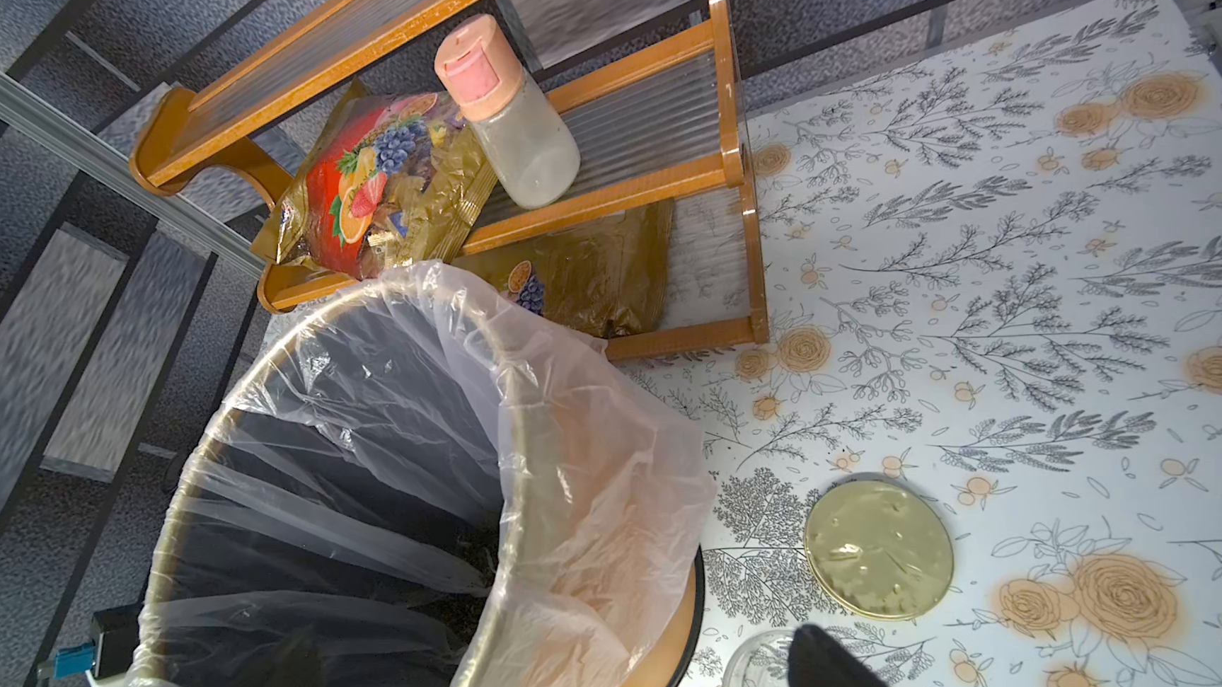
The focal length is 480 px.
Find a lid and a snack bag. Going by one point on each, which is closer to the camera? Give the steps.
Lid: at (479, 68), depth ≈ 29.6 cm
Snack bag: at (380, 204), depth ≈ 39.9 cm
Comparison: 29.6 < 39.9
Answer: lid
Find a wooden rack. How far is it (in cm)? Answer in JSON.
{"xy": [649, 112], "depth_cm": 36.5}
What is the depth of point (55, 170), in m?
0.65
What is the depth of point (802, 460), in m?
0.37
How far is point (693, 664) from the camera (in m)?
0.35
